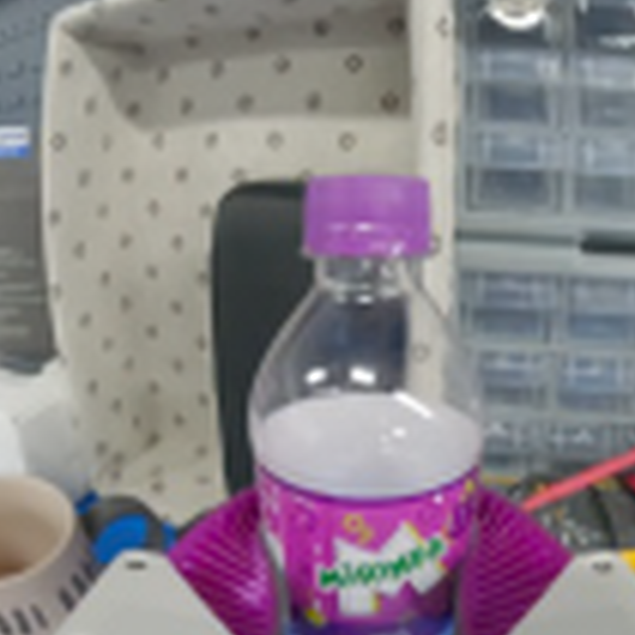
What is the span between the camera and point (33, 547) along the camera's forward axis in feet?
0.854

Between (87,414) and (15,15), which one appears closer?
(87,414)

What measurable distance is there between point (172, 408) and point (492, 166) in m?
0.310

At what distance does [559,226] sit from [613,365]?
0.104 m

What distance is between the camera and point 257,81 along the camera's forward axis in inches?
12.71

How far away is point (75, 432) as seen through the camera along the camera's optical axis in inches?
14.26

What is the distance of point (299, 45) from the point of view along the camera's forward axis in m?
0.308

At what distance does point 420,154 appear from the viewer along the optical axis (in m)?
0.227

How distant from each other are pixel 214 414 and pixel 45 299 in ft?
0.565

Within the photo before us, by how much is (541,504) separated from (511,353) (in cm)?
10.5

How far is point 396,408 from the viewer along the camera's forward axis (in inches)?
4.06

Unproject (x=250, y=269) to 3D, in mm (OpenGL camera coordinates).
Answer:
(-34, 24, -269)

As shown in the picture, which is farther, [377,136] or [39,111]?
[39,111]

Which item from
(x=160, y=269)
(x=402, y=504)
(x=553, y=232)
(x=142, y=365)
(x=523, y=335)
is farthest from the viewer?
(x=142, y=365)

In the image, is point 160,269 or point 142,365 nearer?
point 160,269

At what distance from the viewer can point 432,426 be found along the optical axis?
0.340 feet

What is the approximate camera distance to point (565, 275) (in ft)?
1.016

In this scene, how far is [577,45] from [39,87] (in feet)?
2.254

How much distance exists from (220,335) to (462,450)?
20.1 cm

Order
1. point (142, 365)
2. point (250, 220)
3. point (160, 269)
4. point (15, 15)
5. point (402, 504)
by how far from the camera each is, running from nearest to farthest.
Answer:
point (402, 504)
point (250, 220)
point (160, 269)
point (142, 365)
point (15, 15)

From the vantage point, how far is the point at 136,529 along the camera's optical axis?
0.345m

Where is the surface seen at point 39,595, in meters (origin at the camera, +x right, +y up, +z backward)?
(-0.126, -0.126, -0.186)

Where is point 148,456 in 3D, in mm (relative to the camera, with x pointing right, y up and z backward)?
(-144, -118, -421)
